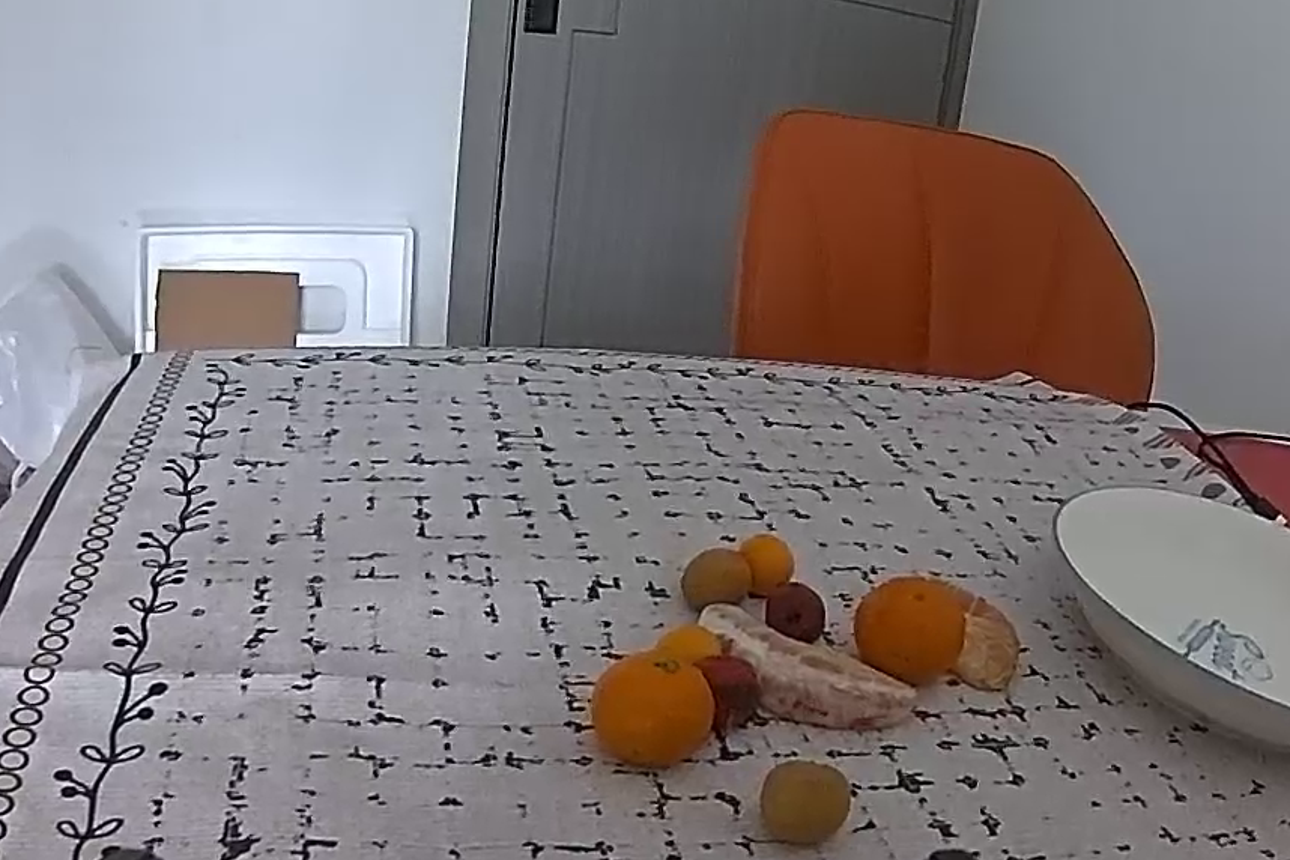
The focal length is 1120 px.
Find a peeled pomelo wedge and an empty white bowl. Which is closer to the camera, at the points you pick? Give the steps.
Peeled pomelo wedge: at (809, 684), depth ≈ 38.1 cm
Empty white bowl: at (1245, 617), depth ≈ 47.7 cm
Compare the depths: 38.1 < 47.7
Closer to the camera: peeled pomelo wedge
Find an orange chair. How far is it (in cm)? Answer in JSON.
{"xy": [937, 260], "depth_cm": 100.0}
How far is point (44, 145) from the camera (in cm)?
162.4
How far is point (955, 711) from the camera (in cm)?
40.3
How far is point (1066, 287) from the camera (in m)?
0.994
